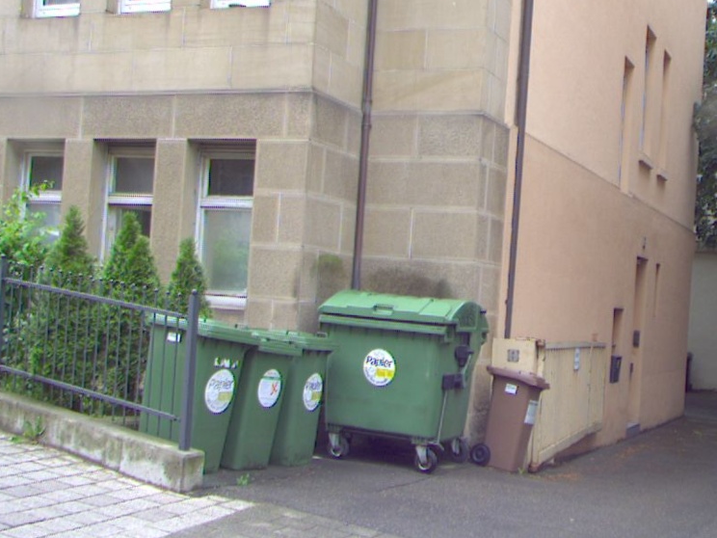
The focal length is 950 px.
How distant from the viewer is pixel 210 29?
9.26 metres

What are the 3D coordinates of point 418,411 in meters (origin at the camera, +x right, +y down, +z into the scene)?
(0.52, 1.15, 7.98)

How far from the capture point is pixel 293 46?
28.9 ft

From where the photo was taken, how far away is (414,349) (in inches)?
315

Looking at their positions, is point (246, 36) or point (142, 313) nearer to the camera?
point (142, 313)

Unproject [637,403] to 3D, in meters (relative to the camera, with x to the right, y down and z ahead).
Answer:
(4.70, 2.18, 15.50)

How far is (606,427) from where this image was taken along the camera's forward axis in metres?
13.5

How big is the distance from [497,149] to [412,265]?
1378mm

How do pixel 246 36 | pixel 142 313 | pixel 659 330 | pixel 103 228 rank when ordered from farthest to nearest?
pixel 659 330, pixel 103 228, pixel 246 36, pixel 142 313

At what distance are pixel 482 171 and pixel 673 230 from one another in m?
9.50

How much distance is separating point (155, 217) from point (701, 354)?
2079cm

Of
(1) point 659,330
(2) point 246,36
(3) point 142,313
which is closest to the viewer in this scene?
(3) point 142,313

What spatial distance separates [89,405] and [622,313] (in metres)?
9.19

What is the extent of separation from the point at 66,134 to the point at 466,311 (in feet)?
14.7

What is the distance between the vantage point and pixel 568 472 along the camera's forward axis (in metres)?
9.94

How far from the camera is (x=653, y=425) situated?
54.0 feet

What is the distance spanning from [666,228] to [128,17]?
34.6ft

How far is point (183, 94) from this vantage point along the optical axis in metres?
9.28

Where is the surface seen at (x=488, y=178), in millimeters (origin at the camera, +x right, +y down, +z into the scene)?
(1249, -831, 9028)

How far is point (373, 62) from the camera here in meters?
9.50

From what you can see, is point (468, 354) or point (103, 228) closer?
point (468, 354)

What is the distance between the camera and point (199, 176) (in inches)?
370

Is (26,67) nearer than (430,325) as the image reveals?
No
